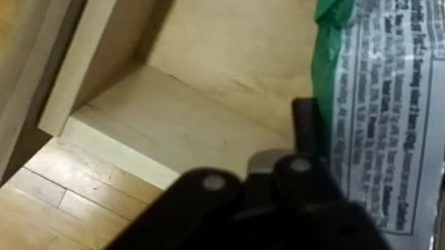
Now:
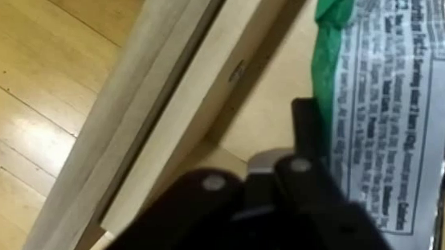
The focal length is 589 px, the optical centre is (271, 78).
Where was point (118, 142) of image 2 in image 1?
[43, 37]
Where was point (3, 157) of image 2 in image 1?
out of view
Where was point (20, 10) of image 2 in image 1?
out of view
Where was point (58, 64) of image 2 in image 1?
out of view
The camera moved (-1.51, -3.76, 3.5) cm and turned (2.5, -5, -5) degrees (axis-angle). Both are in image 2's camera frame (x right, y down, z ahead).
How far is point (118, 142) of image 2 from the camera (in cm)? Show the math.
Same point in image 1: (43, 37)
Lens distortion: small
Without the rotation = (43, 37) rotated by (-2.5, 5, 5) degrees = (104, 47)
Parallax in y = 47 − 142 = -95 px
Pixels from centre = 47 − 78 = -31 px
Depth = (focal length × move down − pixels from centre × move ahead) / parallax = (589 × (-3.76) − (-31) × 3.5) / (-95) = (-2214.64 − (-108.5)) / (-95) = -2106.14 / (-95) = 22.2 cm
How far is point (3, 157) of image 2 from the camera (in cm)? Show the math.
Same point in image 1: out of view, so can't triangulate
Depth by eye ≈ 126.1 cm
